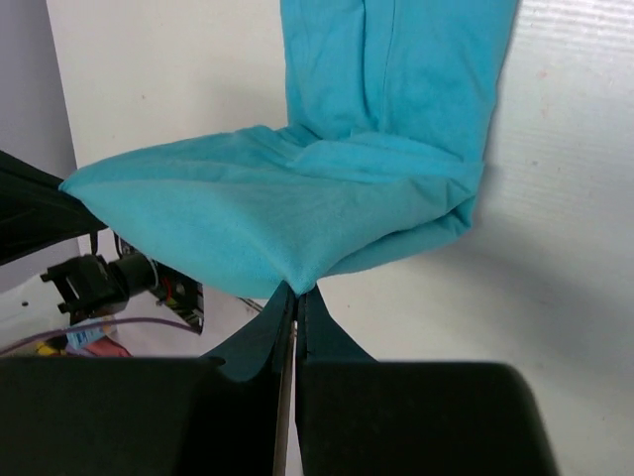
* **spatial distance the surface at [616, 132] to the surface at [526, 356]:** 17 cm
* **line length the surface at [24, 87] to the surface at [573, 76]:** 78 cm
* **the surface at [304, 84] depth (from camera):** 32 cm
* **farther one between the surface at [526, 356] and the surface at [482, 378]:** The surface at [526, 356]
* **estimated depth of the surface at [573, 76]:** 22 cm
